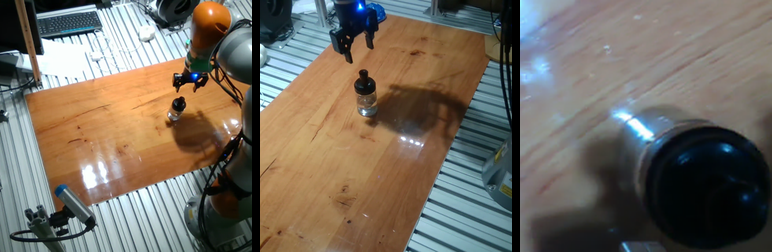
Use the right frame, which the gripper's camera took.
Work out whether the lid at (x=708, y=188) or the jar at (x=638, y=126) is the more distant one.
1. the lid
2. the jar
2
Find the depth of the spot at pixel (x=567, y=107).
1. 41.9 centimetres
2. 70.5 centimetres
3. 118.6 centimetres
1
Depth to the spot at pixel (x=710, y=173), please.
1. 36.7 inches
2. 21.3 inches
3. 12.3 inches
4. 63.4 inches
3
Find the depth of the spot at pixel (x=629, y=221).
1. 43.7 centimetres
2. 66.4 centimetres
1
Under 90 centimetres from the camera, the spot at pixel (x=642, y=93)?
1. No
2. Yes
2
